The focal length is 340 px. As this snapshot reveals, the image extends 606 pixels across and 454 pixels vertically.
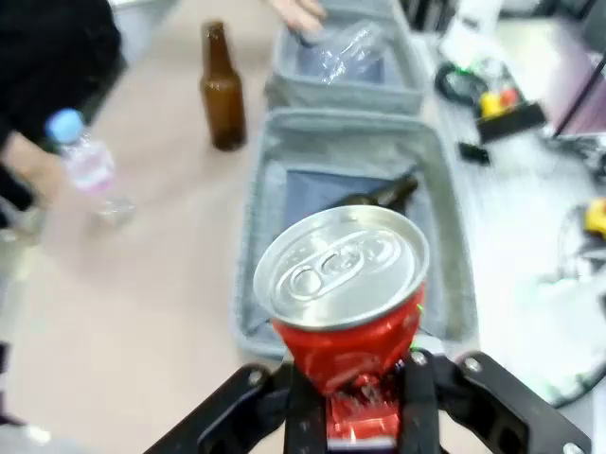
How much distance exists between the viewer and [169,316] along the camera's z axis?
0.355 metres

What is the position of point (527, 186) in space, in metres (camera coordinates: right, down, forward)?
(0.491, -0.100, 0.635)

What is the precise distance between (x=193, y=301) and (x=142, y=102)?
37.8 centimetres

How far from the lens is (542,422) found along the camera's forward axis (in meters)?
0.061

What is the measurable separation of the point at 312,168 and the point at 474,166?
16.27 inches

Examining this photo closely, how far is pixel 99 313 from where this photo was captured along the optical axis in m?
0.351

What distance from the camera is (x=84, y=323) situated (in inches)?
13.52

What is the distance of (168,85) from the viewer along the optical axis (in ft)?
1.795

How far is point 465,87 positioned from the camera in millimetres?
778

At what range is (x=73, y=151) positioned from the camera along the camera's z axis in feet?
0.968

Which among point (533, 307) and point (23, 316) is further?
point (533, 307)

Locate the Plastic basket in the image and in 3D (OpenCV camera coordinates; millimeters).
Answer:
(341, 95), at (49, -179, 421)

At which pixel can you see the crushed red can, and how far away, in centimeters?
[346,284], 9.0 centimeters

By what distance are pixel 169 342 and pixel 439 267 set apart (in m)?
0.314

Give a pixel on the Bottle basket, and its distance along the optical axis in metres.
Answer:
(454, 246), 0.338 metres

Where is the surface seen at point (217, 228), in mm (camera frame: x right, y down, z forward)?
(-105, -5, 411)

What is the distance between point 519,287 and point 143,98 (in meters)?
0.741

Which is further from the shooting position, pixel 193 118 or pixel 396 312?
pixel 193 118

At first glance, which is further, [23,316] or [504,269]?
[504,269]

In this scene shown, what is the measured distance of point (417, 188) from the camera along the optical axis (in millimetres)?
430
